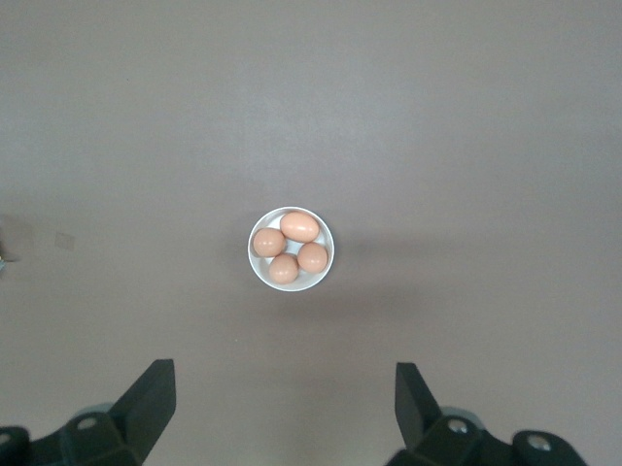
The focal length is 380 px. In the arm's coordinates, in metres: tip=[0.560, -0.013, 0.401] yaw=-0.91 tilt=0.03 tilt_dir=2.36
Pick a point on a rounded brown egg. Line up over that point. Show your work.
Rounded brown egg: at (284, 266)
Spot straight below the gripper: (310, 245)
Gap right in the picture ~ -0.036 m
Gap up in the picture ~ -0.028 m
Picture right, in the arm's axes = (cos(yaw), sin(yaw)) = (cos(-0.91), sin(-0.91)) = (0.614, -0.790)
Picture up, in the arm's axes = (-sin(yaw), cos(yaw)) = (0.790, 0.614)
Move = gap right * picture right + gap up * picture up = -0.036 * (0.614, -0.790) + (-0.028) * (0.790, 0.614) = (-0.044, 0.011) m
Target = tip + move = (0.560, -0.013) + (-0.044, 0.011) = (0.516, -0.002) m
Distance to move = sqrt((-0.044)**2 + 0.011**2) = 0.045 m
Lined up before the move (within 0.02 m)? 0.045 >= 0.02, so no
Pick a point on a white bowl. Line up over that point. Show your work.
White bowl: at (270, 220)
Spot straight below the gripper: (310, 245)
Gap right in the picture ~ -0.057 m
Gap up in the picture ~ 0.034 m
Picture right, in the arm's axes = (cos(yaw), sin(yaw)) = (cos(-0.91), sin(-0.91)) = (0.614, -0.790)
Picture up, in the arm's axes = (-sin(yaw), cos(yaw)) = (0.790, 0.614)
Move = gap right * picture right + gap up * picture up = -0.057 * (0.614, -0.790) + 0.034 * (0.790, 0.614) = (-0.008, 0.066) m
Target = tip + move = (0.560, -0.013) + (-0.008, 0.066) = (0.552, 0.053) m
Distance to move = sqrt((-0.008)**2 + 0.066**2) = 0.066 m
Lined up before the move (within 0.02 m)? 0.066 >= 0.02, so no
